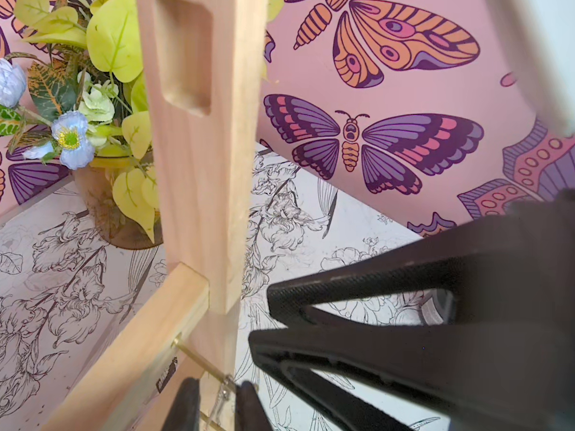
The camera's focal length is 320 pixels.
Give an estimate of the distance between the surface at column 171, row 33 and the surface at column 427, row 144.

Approximately 49.4 cm.

Does the surface at column 41, row 404 lie farther from the camera than the surface at column 457, row 65? (Y/N)

N

how about the surface at column 171, row 33, is it farther than 3 cm from the camera
(Y/N)

Y

Give the depth of the surface at column 185, row 286 relative to the camera.

11.7 cm.

